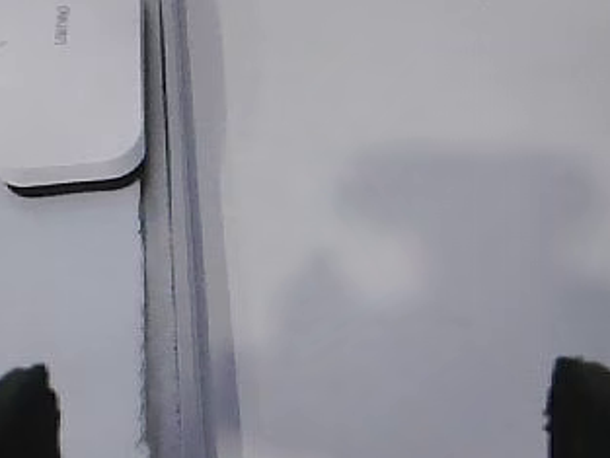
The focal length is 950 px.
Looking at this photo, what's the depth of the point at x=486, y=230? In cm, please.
Its depth is about 37.3 centimeters.
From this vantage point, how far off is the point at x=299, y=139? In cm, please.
It's about 40.2 centimeters away.
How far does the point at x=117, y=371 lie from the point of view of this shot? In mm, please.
It's roughly 327 millimeters from the lens.
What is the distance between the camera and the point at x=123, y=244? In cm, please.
That's 36.0 centimeters.
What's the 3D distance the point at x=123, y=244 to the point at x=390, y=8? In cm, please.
They're about 17.7 centimeters apart.
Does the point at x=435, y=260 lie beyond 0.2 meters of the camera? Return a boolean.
True
